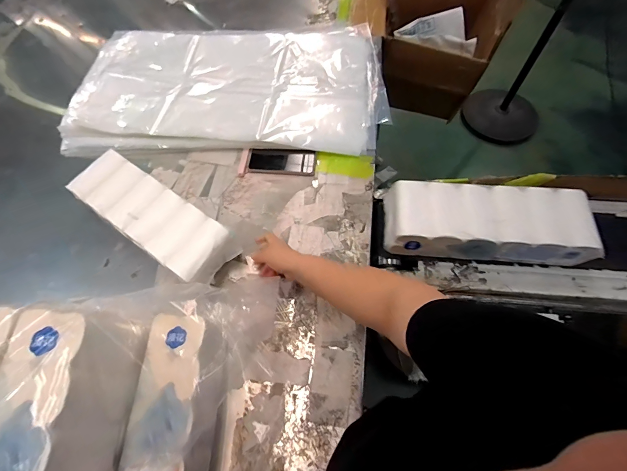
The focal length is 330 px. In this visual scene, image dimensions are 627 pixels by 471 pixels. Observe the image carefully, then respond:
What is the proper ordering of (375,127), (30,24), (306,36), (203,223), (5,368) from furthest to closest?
(30,24) > (306,36) > (375,127) > (203,223) > (5,368)

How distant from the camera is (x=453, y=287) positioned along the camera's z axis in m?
0.682

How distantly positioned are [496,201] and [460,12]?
77.7 centimetres

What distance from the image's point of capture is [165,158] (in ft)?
2.793

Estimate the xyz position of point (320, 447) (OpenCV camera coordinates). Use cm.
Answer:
(1.2, 36.0, 56.5)

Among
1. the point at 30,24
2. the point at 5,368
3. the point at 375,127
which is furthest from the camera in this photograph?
the point at 30,24

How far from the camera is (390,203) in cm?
70.2

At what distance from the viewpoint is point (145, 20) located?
1147mm

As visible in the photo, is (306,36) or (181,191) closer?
(181,191)

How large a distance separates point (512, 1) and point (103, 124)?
3.859 ft

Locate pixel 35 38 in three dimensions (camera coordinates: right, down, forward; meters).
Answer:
(-0.957, -0.678, 1.145)

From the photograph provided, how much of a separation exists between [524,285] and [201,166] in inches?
30.90

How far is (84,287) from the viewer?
0.690m

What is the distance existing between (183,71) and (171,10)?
0.382m

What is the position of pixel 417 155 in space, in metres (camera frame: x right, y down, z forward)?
(0.577, -0.446, 1.847)

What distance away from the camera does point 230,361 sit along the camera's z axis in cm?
62.6

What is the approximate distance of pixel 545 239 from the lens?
0.627 m

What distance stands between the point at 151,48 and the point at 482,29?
1076mm

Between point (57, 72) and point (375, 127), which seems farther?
point (57, 72)

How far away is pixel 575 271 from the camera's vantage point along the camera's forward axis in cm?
68.4

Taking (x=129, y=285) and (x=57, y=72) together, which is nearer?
(x=129, y=285)

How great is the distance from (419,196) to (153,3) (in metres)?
1.210

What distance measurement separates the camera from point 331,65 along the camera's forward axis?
0.967m
